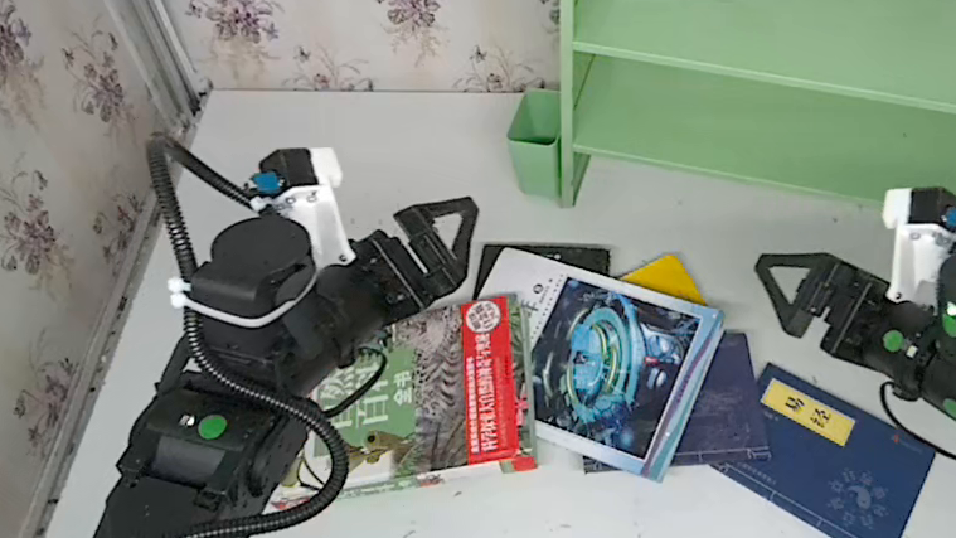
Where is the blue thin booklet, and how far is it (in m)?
(857, 478), 0.892 m
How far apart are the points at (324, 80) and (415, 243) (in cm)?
69.0
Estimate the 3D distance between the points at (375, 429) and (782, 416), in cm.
40.3
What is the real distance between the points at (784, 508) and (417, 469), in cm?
34.8
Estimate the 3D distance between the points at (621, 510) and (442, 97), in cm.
61.3
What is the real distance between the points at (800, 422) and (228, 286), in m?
0.608
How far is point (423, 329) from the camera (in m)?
0.946
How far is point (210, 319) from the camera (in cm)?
52.7
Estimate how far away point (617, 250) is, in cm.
106.4
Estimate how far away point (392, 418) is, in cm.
89.3
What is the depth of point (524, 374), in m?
0.913
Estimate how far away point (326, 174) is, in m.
0.658
